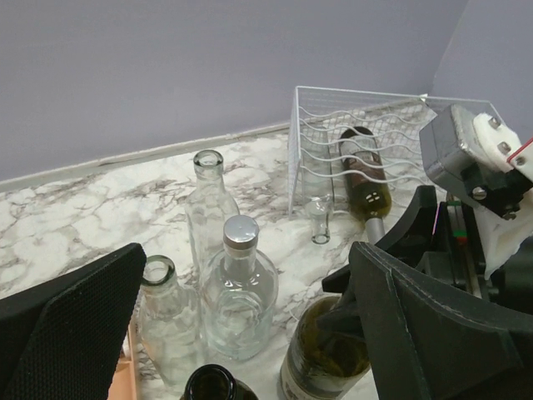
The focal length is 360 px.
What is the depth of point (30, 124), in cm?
62.1
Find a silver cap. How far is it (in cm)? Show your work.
Position in the image: (241, 229)
Edges: (224, 231), (258, 233)
Apparent span = sqrt((258 - 224)**2 + (233 - 231)**2) = 34 px
Actual span ~ 3.2 cm
Depth = focal length * actual span / apparent span = 360 * 3.2 / 34 = 33.9 cm
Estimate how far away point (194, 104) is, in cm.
71.8
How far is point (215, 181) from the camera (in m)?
0.38
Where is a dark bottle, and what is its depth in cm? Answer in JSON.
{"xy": [326, 362], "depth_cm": 29.7}
